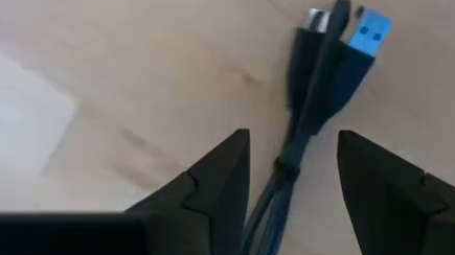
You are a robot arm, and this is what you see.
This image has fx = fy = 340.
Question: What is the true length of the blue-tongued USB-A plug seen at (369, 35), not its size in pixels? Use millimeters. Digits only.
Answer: 15

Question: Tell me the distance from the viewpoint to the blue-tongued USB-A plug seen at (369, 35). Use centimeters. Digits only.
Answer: 11.3

